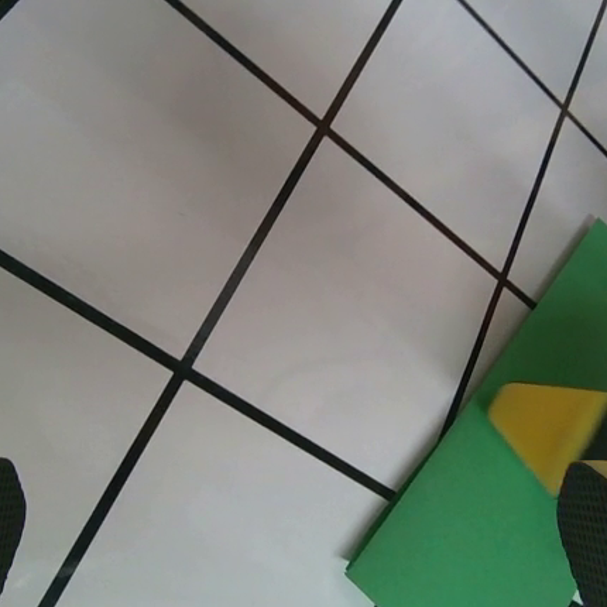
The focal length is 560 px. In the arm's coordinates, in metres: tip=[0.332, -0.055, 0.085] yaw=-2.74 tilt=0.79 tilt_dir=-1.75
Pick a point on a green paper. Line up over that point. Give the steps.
Green paper: at (465, 547)
Spot straight below the gripper: (160, 442)
Offset right in the image: about 0.115 m
Offset up in the image: about -0.043 m
Image right, in the arm's axes = (cos(yaw), sin(yaw)) = (cos(-2.74), sin(-2.74)) = (-0.920, -0.391)
Image up, in the arm's axes = (-sin(yaw), cos(yaw)) = (0.391, -0.920)
Move = offset right * image right + offset up * image up = 0.115 * (-0.920, -0.391) + (-0.043) * (0.391, -0.920) = (-0.123, -0.005) m
New position = tip + move = (0.332, -0.055) + (-0.123, -0.005) = (0.209, -0.060) m
Distance to move = sqrt((-0.123)^2 + (-0.005)^2) = 0.123 m
Lined up to begin with (within 0.02 m)? 0.123 >= 0.02, so no
